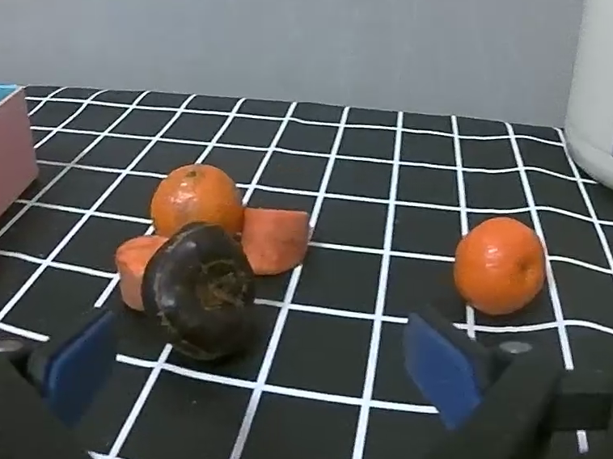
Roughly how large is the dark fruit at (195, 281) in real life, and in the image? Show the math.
Real size ~ 4.9 cm
Edges: (164, 242), (247, 346)
Apparent size = sqrt((247 - 164)**2 + (346 - 242)**2) = 133 px
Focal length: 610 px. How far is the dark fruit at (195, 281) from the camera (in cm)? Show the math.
Depth = focal length * real size / apparent size = 610 * 4.9 / 133 = 22.5 cm
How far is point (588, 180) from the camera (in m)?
0.329
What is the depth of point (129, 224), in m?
0.300
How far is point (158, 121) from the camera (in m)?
0.410
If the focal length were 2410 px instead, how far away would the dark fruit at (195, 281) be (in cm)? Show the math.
Depth = focal length * real size / apparent size = 2410 * 4.9 / 133 = 88.8 cm
